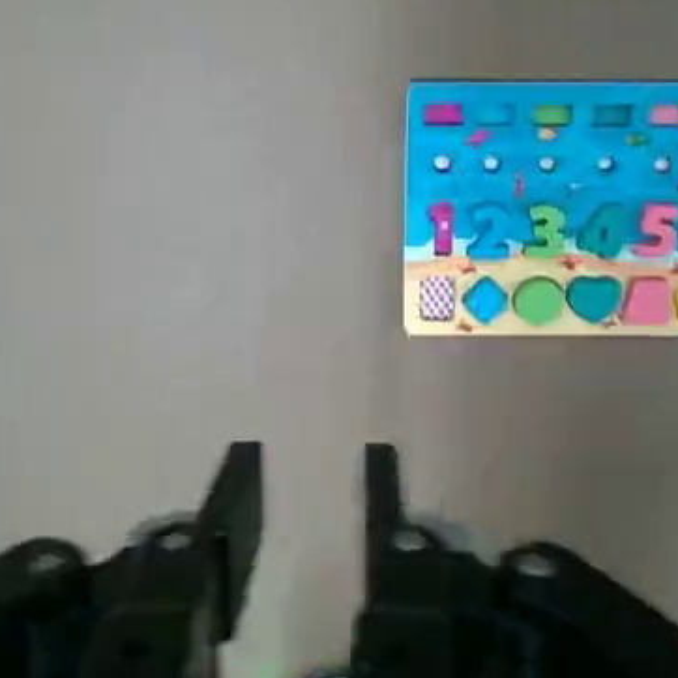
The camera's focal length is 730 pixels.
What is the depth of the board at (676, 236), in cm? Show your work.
Physical span: about 17.8 cm
Endpoints: (676, 83), (676, 334)
Span in pixels = 334 - 83 = 251 px
Depth = focal length * physical span / span in pixels = 730 * 17.8 / 251 = 51.8 cm
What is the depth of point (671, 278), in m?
0.507
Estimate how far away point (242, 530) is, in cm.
12.7
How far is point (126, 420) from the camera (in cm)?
54.7
